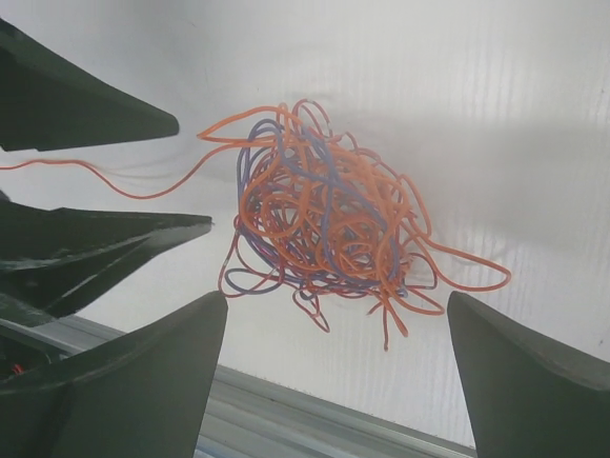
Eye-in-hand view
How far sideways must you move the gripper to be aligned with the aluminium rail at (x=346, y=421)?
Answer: 0.007 metres right
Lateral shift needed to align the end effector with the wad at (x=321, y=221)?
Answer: 0.005 metres left
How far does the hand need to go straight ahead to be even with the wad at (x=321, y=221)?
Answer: 0.038 metres
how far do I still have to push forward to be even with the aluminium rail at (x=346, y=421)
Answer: 0.008 metres
